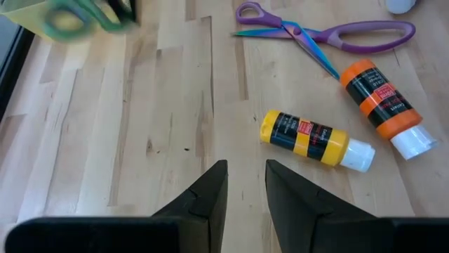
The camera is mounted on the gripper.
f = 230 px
Pushing the green scissors at (80,10) from its right side in the image, would it travel toward the edge or the middle of the photo?
A: the middle
B: the edge
Answer: B
Suppose someone insists the green scissors at (80,10) is not closer to the camera than the yellow tube at (318,143). Are they right or wrong?
A: wrong
B: right
Answer: B
Comparing closeness to the camera, which of these claims is accurate: the yellow tube at (318,143) is nearer or the green scissors at (80,10) is nearer?
A: the yellow tube is nearer
B: the green scissors is nearer
Answer: A
On a mirror-reversed display of this view, which side of the green scissors at (80,10) would the yellow tube at (318,143) show up on, right or left?
A: right
B: left
Answer: B
